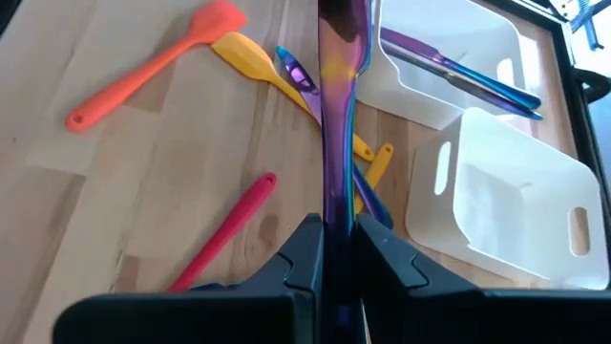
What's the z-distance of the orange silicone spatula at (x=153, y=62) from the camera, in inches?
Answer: Depth: 11.5 in.
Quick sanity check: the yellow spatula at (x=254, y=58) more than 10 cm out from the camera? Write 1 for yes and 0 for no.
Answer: 1
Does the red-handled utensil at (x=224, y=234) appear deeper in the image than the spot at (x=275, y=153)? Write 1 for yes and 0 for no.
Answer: 0
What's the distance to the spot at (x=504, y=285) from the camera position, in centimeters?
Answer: I'd estimate 35.6 cm.
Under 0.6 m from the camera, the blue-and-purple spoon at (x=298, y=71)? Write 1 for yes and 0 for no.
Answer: 1
